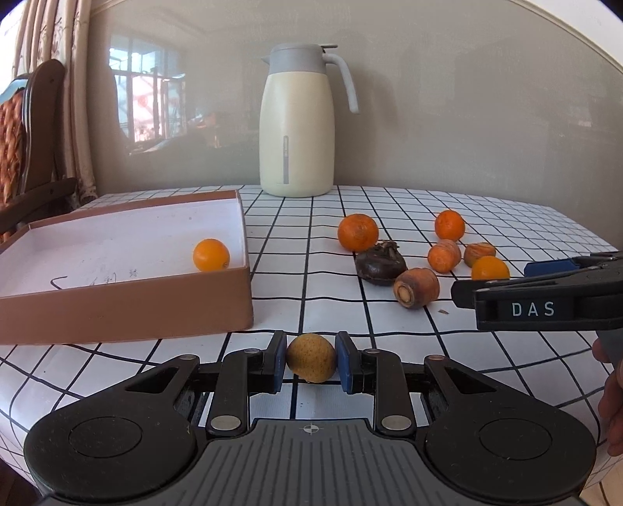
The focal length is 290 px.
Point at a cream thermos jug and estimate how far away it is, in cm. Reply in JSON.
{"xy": [297, 123], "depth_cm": 42.4}
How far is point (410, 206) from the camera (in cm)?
45.8
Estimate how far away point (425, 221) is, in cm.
39.2
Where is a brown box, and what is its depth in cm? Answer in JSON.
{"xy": [113, 273], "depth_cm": 24.7}
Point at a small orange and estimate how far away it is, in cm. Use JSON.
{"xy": [210, 255], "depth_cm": 23.8}
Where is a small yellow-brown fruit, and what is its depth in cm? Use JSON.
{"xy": [310, 355], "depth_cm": 13.2}
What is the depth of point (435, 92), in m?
0.497
